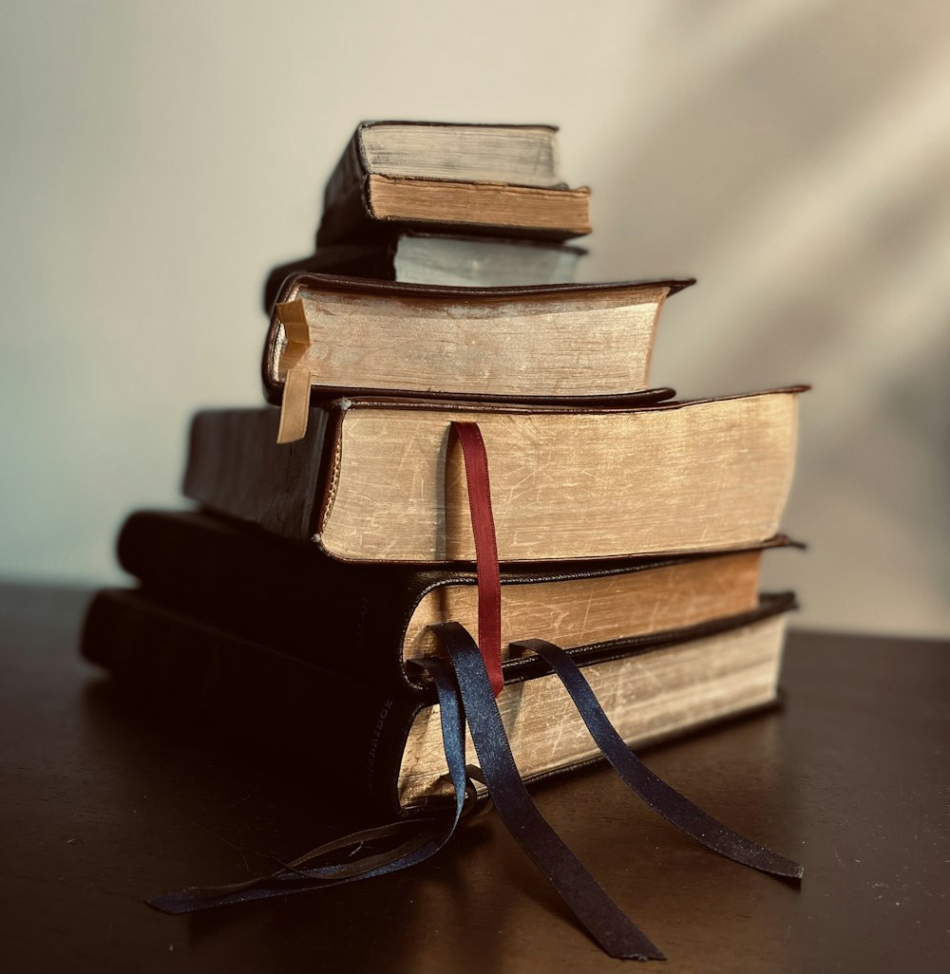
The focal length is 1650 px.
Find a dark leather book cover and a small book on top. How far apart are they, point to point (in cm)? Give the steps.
Dark leather book cover: at (294, 692), depth ≈ 55.8 cm
Small book on top: at (451, 182), depth ≈ 57.7 cm
Difference in the image plane ≈ 18.4 cm
Depth difference = 57.7 − 55.8 = 1.9 cm
Total distance = √(difference in the image plane² + depth difference²) = √(18.4² + 1.9²) = 18.5 cm
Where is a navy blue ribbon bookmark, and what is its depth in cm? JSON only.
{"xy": [526, 810], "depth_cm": 49.4}
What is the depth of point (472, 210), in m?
0.583
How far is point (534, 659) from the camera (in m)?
0.544
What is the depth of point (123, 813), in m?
0.524
